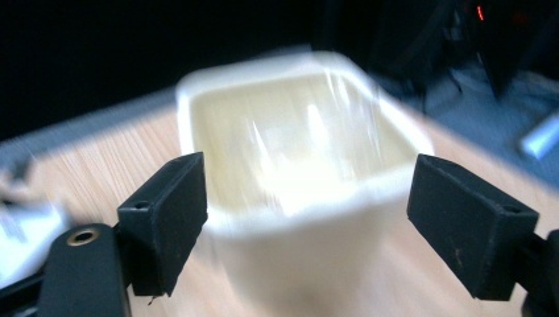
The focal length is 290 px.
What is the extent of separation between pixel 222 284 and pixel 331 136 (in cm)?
18.2

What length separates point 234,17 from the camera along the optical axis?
4.104 feet

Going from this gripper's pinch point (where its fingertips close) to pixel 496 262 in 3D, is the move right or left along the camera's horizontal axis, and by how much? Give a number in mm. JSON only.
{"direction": "right", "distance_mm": 42}

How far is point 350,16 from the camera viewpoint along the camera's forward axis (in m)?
1.333

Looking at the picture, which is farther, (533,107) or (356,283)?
(533,107)

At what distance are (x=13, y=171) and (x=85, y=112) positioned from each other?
916mm

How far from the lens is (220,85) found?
26.3cm

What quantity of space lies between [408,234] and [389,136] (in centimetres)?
14.5

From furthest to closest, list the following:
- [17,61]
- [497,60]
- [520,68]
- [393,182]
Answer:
[497,60] > [520,68] > [17,61] > [393,182]

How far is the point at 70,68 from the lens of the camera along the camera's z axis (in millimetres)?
1021

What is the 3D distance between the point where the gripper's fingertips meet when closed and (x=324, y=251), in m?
0.126

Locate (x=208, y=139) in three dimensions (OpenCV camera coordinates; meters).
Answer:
(-0.068, -0.018, 0.279)

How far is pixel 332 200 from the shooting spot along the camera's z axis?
0.571 ft

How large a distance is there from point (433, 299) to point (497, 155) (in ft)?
4.227

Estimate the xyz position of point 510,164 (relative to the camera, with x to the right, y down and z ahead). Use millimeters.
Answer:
(985, 26, 1207)

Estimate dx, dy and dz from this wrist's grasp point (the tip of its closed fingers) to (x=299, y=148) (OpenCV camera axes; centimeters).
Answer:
(1.5, -1.7, 21.2)

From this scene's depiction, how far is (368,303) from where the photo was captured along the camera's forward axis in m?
0.261

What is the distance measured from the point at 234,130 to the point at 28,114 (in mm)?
1147

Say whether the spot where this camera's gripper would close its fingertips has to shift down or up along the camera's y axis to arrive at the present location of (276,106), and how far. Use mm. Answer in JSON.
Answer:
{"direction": "up", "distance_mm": 59}

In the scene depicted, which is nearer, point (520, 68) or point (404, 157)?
point (404, 157)

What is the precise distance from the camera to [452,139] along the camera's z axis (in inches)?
16.42

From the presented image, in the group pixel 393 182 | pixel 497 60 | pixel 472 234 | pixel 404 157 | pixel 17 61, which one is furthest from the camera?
pixel 497 60

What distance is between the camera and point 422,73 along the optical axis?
1.439 meters

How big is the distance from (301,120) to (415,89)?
1.455 metres

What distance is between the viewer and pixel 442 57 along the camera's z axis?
62.31 inches

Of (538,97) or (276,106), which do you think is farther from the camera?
(538,97)

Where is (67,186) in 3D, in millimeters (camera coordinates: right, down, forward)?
(-264, 36, 355)
